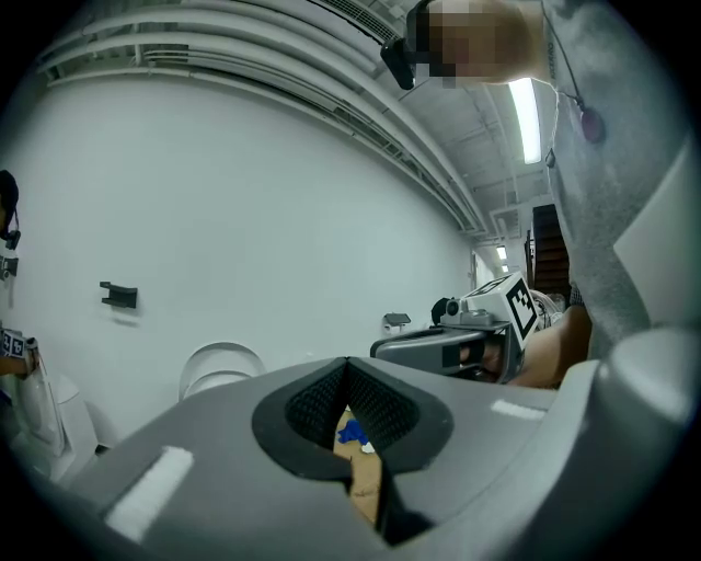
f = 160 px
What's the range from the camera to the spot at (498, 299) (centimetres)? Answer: Approximately 12.8cm
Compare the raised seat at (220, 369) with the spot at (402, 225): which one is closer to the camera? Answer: The raised seat at (220, 369)
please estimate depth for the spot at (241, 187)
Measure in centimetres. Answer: Approximately 72.8cm
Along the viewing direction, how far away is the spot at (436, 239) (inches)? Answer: Approximately 77.0in
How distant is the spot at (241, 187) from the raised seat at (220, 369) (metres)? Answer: Approximately 0.859m
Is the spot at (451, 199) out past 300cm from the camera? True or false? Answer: False
